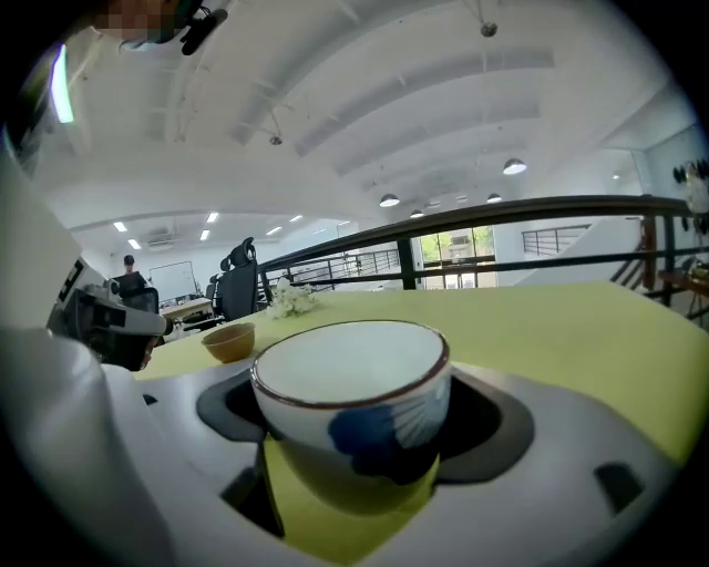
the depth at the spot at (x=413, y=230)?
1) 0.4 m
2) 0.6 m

2) 0.6 m

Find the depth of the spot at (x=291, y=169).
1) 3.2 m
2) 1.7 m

1) 3.2 m

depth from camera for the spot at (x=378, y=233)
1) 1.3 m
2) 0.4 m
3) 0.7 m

3) 0.7 m

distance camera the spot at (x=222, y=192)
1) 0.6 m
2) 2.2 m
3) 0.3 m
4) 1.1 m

2) 2.2 m

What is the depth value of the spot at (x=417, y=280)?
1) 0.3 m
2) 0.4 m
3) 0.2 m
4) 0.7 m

4) 0.7 m

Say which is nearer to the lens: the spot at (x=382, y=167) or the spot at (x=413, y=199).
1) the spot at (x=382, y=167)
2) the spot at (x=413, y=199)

1) the spot at (x=382, y=167)

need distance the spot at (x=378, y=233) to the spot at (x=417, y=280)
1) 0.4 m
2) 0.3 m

2) 0.3 m

